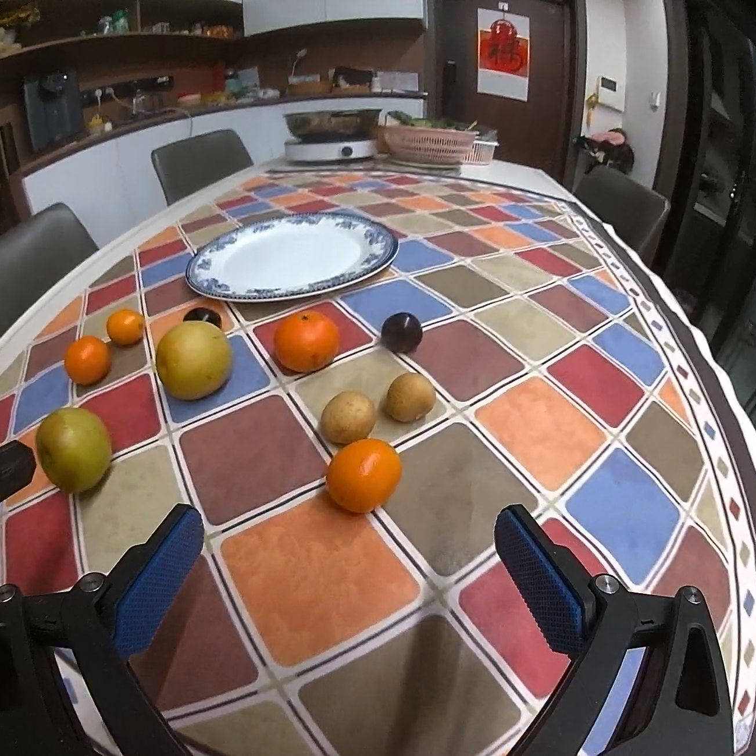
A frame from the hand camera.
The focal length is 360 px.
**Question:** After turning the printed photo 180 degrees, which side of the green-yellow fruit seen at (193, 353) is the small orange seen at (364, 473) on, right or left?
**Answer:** left

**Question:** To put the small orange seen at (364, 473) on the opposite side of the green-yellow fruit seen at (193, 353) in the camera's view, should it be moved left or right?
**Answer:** left

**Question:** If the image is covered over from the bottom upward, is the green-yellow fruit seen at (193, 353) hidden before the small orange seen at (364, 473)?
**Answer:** no

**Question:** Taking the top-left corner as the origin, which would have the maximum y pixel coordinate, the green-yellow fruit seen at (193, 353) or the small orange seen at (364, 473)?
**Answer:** the small orange

